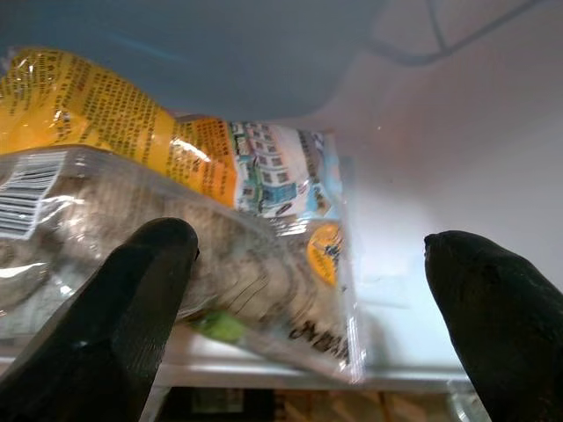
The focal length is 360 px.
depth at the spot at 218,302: 121 mm
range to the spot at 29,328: 95 mm
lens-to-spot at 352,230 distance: 199 mm
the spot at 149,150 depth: 139 mm
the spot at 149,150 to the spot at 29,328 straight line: 72 mm
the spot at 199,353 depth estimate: 127 mm
